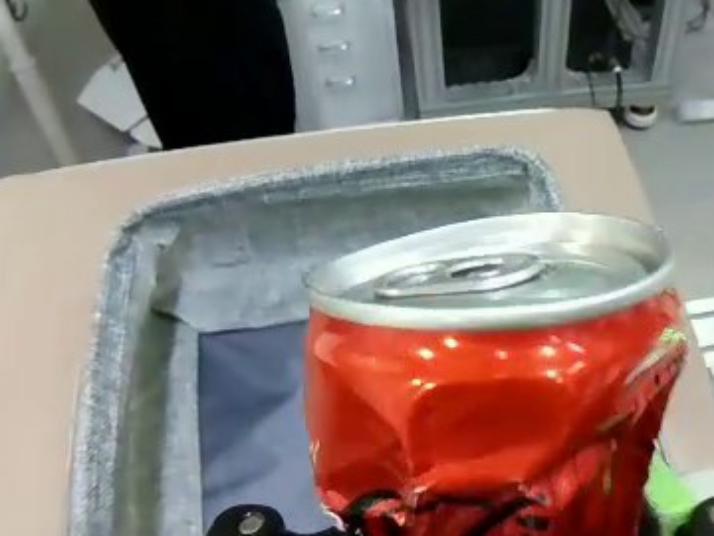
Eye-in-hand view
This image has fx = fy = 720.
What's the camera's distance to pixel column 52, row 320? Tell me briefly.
About 41.9 cm.
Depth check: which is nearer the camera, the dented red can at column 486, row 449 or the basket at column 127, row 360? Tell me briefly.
The nearer one is the dented red can.
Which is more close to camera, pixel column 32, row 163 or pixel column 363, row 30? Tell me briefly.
Pixel column 363, row 30 is the nearer one.
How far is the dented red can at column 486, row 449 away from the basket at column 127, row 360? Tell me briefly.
Around 25.0 cm.
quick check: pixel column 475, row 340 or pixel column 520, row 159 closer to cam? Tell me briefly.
That's pixel column 475, row 340.
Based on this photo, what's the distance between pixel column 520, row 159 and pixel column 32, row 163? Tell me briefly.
Around 180.2 cm, point to point.
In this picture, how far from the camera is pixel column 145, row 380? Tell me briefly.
33.4 cm from the camera.
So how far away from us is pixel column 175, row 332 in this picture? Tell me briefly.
That's 37.8 cm.
